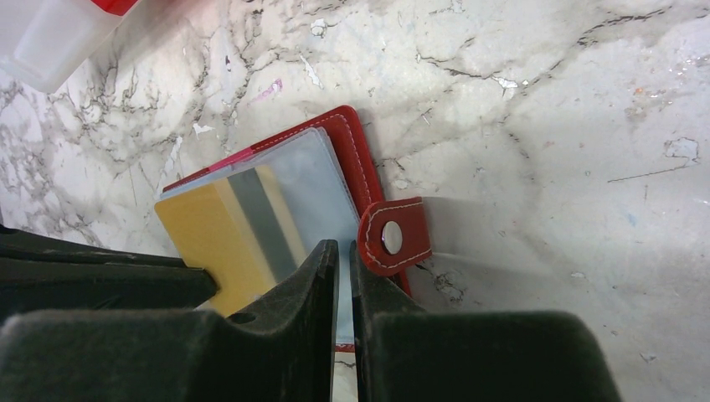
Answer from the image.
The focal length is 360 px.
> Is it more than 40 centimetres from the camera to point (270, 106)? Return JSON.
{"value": false}
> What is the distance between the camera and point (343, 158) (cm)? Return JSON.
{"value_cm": 14.6}
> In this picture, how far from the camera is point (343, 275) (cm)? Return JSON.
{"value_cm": 15.2}
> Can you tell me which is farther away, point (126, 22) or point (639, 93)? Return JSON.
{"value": "point (126, 22)"}
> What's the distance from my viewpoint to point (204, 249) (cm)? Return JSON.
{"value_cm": 16.1}
